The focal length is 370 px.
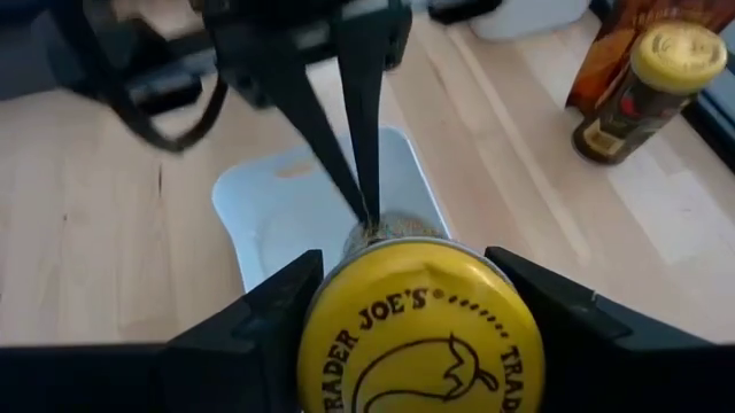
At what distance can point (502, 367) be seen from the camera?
66 mm

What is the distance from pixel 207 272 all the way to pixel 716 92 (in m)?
0.480

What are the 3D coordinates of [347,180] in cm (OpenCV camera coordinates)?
(-0.8, -1.0, 15.4)

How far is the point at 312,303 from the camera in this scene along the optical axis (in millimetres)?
72

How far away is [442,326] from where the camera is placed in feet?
0.211

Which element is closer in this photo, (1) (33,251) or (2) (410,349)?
(2) (410,349)

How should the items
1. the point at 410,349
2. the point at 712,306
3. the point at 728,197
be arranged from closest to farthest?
the point at 410,349, the point at 712,306, the point at 728,197

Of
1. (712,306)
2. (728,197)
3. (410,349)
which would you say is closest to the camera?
(410,349)

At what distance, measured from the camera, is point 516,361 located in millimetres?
66

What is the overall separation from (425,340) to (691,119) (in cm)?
41.6

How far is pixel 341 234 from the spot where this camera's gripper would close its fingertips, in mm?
210

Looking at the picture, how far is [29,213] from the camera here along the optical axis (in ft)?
1.155

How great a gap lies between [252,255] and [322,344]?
23.0cm

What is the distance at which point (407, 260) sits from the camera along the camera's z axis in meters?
0.067

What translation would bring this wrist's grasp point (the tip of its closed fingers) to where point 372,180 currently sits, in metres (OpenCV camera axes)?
(-0.008, -0.028, 0.044)

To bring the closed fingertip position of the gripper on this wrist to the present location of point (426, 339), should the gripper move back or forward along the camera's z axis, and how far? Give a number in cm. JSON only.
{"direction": "back", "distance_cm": 4.5}

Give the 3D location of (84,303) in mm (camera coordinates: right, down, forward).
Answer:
(-237, 83, 310)

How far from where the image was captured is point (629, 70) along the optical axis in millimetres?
265

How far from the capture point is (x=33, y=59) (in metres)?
0.371

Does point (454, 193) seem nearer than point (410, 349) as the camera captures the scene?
No

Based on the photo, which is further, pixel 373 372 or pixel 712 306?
pixel 712 306

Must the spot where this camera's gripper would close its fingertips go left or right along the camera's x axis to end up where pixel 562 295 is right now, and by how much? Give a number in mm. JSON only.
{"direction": "right", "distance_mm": 30}

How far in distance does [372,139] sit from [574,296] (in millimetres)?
96

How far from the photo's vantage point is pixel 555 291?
78 mm

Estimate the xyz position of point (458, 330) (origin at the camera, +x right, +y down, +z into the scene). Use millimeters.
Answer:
(16, 22, 64)

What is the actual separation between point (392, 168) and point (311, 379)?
0.233 meters

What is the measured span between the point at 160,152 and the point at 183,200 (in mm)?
67
